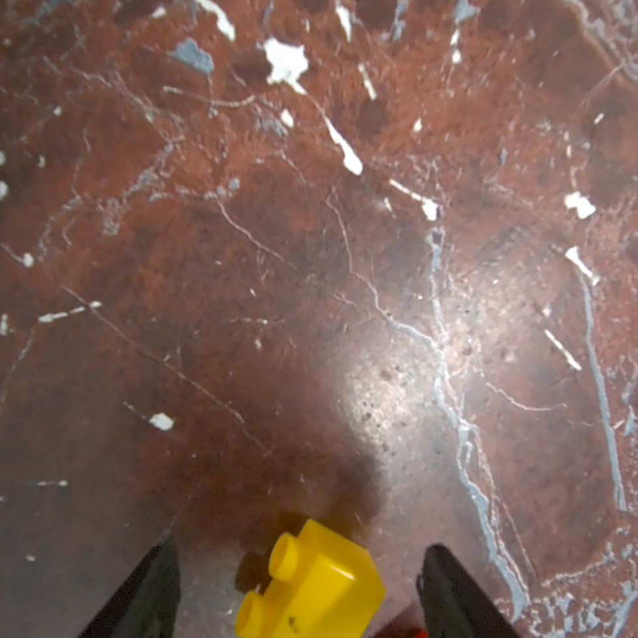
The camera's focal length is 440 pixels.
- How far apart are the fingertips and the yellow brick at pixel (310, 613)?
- 1.4 cm
